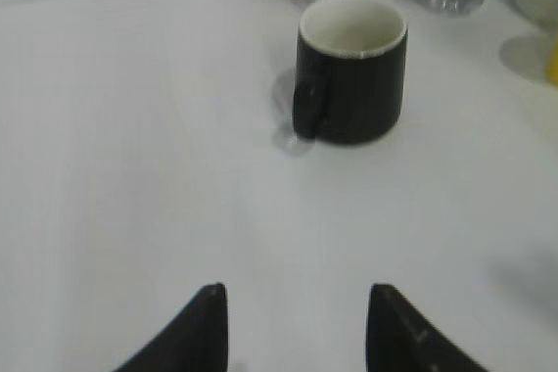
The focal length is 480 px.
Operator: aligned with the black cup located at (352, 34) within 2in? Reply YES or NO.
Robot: NO
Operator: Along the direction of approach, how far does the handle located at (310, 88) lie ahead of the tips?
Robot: About 9.8in
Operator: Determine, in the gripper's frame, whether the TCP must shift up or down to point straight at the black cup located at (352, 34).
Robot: Up
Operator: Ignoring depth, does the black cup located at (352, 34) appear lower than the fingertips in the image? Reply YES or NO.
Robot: NO
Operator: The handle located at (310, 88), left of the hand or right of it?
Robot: Right
